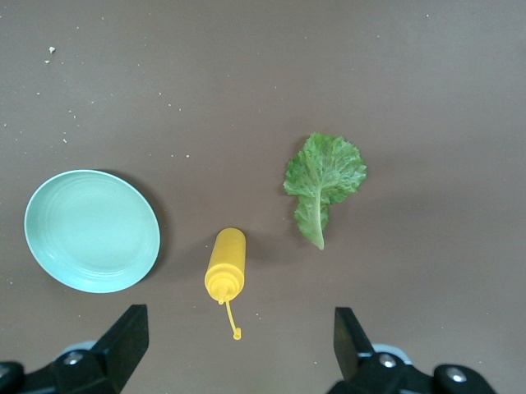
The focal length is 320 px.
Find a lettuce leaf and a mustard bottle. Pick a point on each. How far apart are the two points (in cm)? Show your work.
Lettuce leaf: pixel (327, 171), depth ≈ 47.3 cm
Mustard bottle: pixel (225, 272), depth ≈ 36.5 cm
Offset in the image plane ≈ 18.6 cm
Depth offset = 47.3 - 36.5 = 10.8 cm
Total distance = √(offset in the image plane² + depth offset²) = √(18.6² + 10.8²) = 21.5 cm
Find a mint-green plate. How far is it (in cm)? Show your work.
Pixel: (94, 237)
Edges: (25, 231), (159, 231)
Size in pixels = 159 - 25 = 134 px
Physical size ≈ 19.7 cm
Distance from the camera = focal length × physical size / size in pixels = 320 × 19.7 / 134 = 47.0 cm
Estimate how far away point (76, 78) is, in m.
0.439
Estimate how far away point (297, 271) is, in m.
0.533
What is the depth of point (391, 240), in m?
0.524
